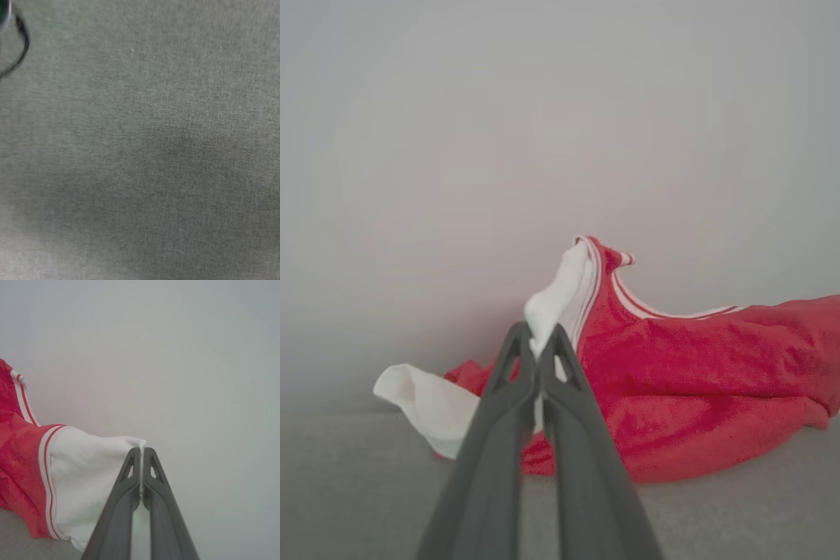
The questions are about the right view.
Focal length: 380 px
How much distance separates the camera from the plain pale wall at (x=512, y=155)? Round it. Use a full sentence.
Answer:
The plain pale wall at (x=512, y=155) sits 23 centimetres from the camera.
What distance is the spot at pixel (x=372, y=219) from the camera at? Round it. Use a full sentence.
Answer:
Along the camera's viewing axis, the spot at pixel (x=372, y=219) is 25 centimetres out.
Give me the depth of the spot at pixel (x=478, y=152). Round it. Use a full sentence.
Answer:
The distance between the camera and the spot at pixel (x=478, y=152) comes out to 23 centimetres.
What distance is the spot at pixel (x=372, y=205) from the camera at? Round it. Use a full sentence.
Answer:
The spot at pixel (x=372, y=205) has a depth from the camera of 24 centimetres.
